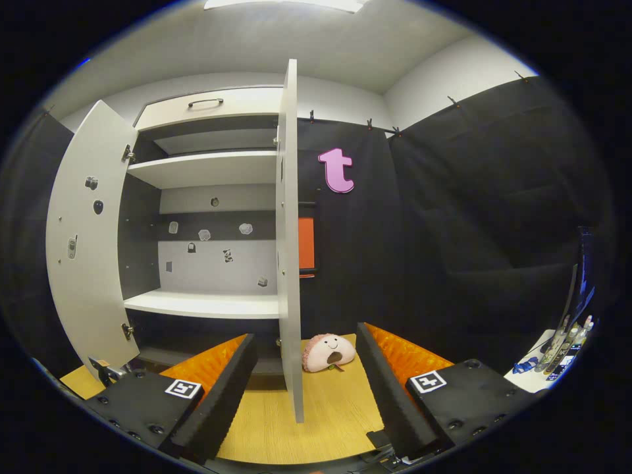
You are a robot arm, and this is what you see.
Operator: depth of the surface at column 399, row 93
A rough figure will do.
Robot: 151 cm
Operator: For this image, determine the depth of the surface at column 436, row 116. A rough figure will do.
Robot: 83 cm
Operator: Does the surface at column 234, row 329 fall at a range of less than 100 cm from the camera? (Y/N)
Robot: Y
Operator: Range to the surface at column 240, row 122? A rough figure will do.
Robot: 53 cm
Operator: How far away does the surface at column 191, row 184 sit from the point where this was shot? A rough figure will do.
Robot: 67 cm
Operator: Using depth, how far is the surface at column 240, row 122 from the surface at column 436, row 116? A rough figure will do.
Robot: 100 cm
